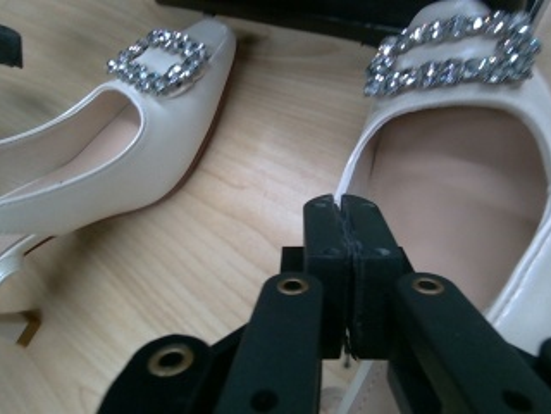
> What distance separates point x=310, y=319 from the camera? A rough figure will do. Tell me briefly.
Roughly 0.06 metres from the viewpoint.
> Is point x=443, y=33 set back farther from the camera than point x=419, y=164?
no
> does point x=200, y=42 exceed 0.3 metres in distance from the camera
no
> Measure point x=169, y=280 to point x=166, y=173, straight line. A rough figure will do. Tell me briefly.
Best guess: 0.06 metres.
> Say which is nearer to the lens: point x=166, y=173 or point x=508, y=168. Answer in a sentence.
That would be point x=508, y=168.
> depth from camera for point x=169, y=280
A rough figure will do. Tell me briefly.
Approximately 0.20 metres.
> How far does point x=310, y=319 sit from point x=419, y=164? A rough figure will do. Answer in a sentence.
That's roughly 0.11 metres.
